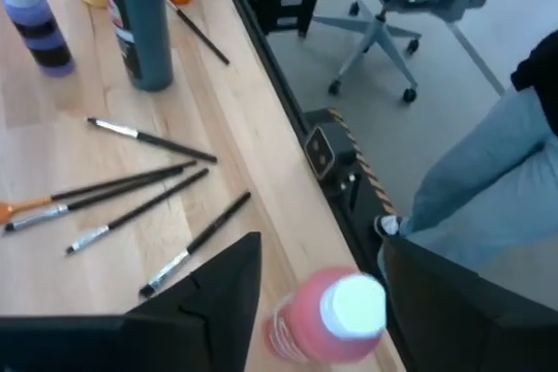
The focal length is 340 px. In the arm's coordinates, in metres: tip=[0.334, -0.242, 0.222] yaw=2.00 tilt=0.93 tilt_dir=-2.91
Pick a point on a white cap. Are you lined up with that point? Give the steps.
White cap: at (358, 306)
Where the gripper would land if lowered vertically: (245, 338)
Gap right in the picture ≈ 0.032 m
Gap up in the picture ≈ -0.008 m (measured in the arm's xy plane; from this camera angle, the point appears above the landing spot)
Picture right, in the arm's axes = (cos(yaw), sin(yaw)) = (cos(2.00), sin(2.00)) = (-0.416, 0.909)
Picture up, in the arm's axes = (-sin(yaw), cos(yaw)) = (-0.909, -0.416)
Move = gap right × picture right + gap up × picture up = 0.032 × (-0.416, 0.909) + (-0.008) × (-0.909, -0.416) = (-0.006, 0.032) m
New position = tip + move = (0.334, -0.242) + (-0.006, 0.032) = (0.328, -0.210) m
Length of the move = √((-0.006)² + 0.032²) = 0.033 m
Lined up (within 0.02 m)? 0.033 ≥ 0.02, so no
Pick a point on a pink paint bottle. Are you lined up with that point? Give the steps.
Pink paint bottle: at (316, 326)
Where the gripper would land if lowered vertically: (245, 338)
Gap right in the picture ≈ 0.020 m
Gap up in the picture ≈ -0.012 m (measured in the arm's xy plane; from this camera angle, the point appears above the landing spot)
Picture right, in the arm's axes = (cos(yaw), sin(yaw)) = (cos(2.00), sin(2.00)) = (-0.416, 0.909)
Picture up, in the arm's axes = (-sin(yaw), cos(yaw)) = (-0.909, -0.416)
Move = gap right × picture right + gap up × picture up = 0.020 × (-0.416, 0.909) + (-0.012) × (-0.909, -0.416) = (0.003, 0.023) m
New position = tip + move = (0.334, -0.242) + (0.003, 0.023) = (0.337, -0.219) m
Length of the move = √(0.003² + 0.023²) = 0.023 m
Lined up (within 0.02 m)? 0.023 ≥ 0.02, so no
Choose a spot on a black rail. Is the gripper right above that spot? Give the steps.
Black rail: at (292, 112)
Where the gripper would land if lowered vertically: (245, 338)
Gap right in the picture ≈ 0.037 m
Gap up in the picture ≈ 0.249 m
Picture right, in the arm's axes = (cos(yaw), sin(yaw)) = (cos(2.00), sin(2.00)) = (-0.416, 0.909)
Picture up, in the arm's axes = (-sin(yaw), cos(yaw)) = (-0.909, -0.416)
Move = gap right × picture right + gap up × picture up = 0.037 × (-0.416, 0.909) + 0.249 × (-0.909, -0.416) = (-0.242, -0.070) m
New position = tip + move = (0.334, -0.242) + (-0.242, -0.070) = (0.092, -0.312) m
Length of the move = √((-0.242)² + (-0.070)²) = 0.252 m
Lined up (within 0.02 m)? 0.252 ≥ 0.02, so no
